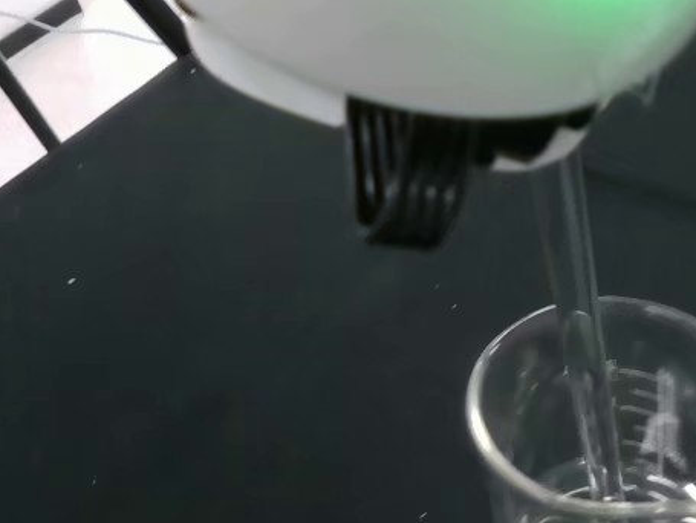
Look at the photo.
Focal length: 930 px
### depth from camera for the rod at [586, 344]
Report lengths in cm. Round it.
around 25 cm

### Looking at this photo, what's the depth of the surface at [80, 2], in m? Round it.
around 2.35 m

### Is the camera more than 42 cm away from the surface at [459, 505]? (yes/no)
no

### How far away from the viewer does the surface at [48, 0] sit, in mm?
around 2289 mm

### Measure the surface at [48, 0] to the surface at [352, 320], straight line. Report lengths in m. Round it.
around 2.13 m

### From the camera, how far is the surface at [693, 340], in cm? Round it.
around 24 cm

